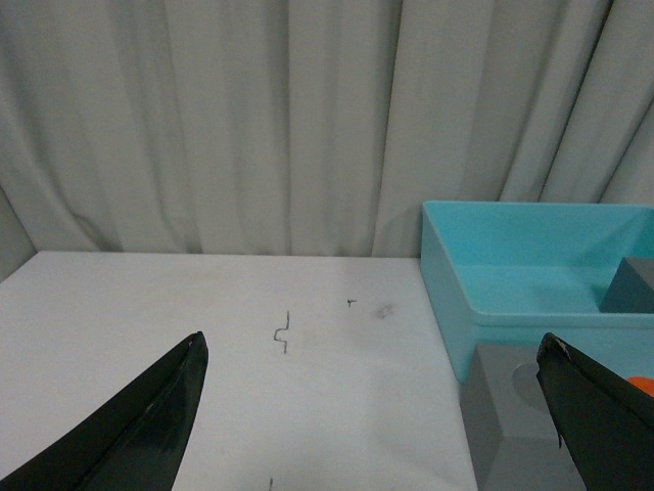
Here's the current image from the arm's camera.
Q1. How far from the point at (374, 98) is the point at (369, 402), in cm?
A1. 33.5

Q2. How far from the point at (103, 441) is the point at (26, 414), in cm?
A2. 41.5

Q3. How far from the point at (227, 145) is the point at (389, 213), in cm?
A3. 23.1

